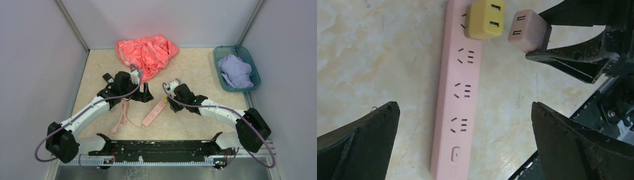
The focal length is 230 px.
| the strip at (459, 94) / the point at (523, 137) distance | 15.0 cm. |
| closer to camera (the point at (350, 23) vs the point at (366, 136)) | The point at (366, 136). |
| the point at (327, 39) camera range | 22.7 cm. |
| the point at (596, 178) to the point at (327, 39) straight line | 25.9 cm. |
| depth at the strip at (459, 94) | 27.6 cm. |
